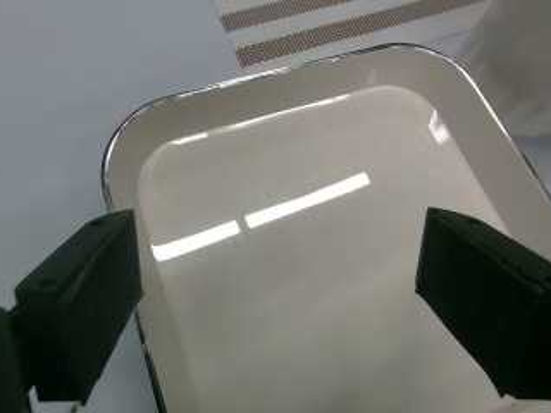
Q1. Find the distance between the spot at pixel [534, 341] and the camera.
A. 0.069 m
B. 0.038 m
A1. A. 0.069 m

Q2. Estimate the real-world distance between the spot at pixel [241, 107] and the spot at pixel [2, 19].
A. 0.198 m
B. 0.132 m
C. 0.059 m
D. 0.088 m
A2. B. 0.132 m

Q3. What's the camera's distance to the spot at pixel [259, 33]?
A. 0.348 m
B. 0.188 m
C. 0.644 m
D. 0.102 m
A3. B. 0.188 m

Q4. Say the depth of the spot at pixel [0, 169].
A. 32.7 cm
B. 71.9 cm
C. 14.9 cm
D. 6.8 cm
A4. C. 14.9 cm

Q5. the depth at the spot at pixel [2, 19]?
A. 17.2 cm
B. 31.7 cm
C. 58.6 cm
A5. A. 17.2 cm

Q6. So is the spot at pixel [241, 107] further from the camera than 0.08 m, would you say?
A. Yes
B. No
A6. A. Yes

